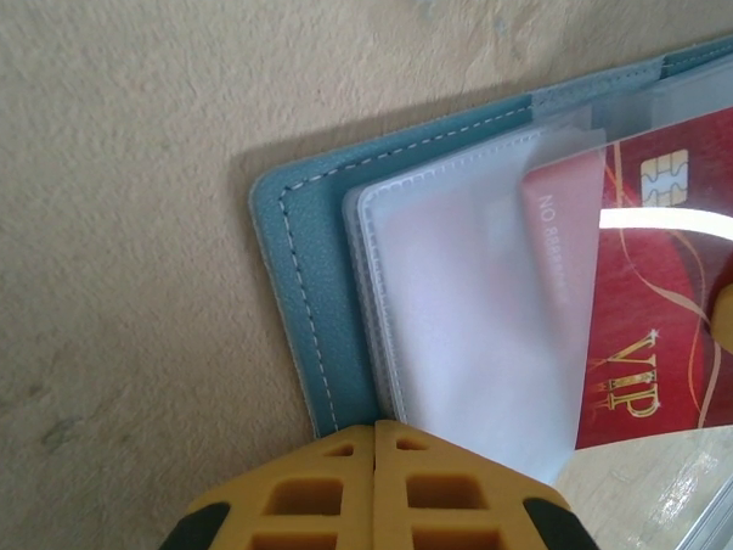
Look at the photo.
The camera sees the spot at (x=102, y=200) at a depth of 0.06 meters.
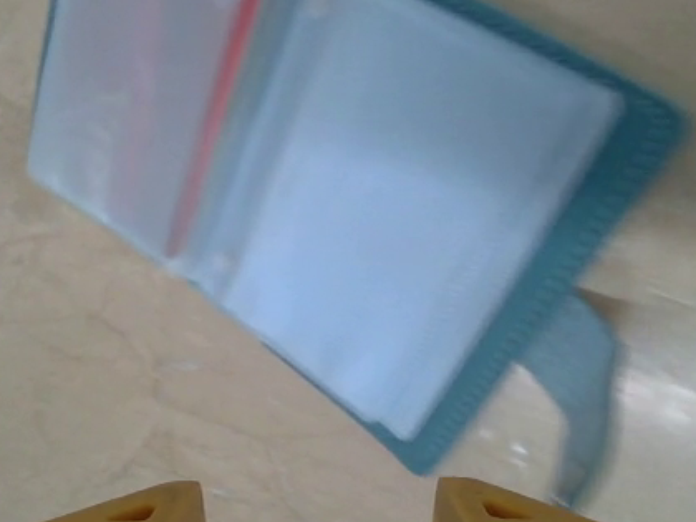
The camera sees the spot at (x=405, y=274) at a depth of 0.15 meters.
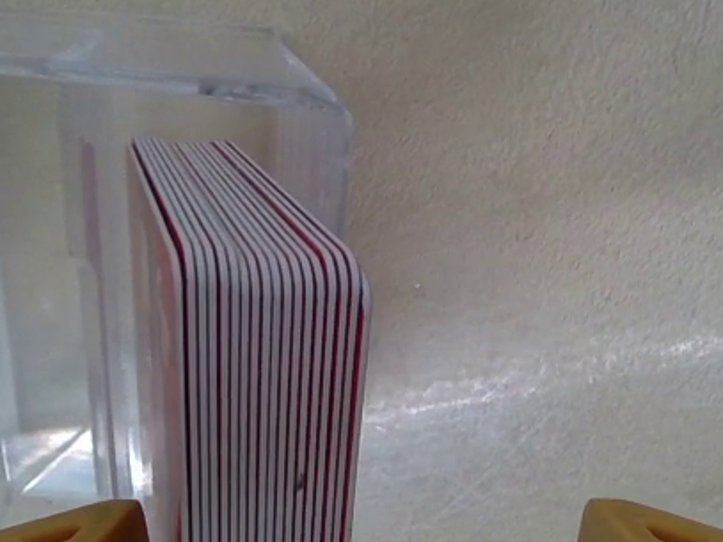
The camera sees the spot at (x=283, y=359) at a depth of 0.06 meters.
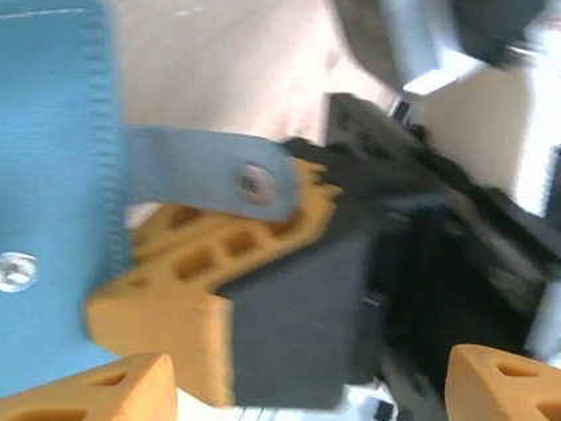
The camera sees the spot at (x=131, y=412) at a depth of 0.08 meters.
